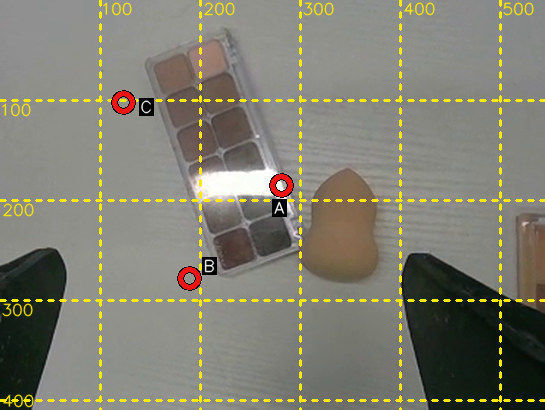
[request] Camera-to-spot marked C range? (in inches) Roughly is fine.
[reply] 13 inches
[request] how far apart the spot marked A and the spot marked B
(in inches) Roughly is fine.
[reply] 3 inches
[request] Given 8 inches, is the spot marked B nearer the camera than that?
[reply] no
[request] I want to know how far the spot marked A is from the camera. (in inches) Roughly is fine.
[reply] 12 inches
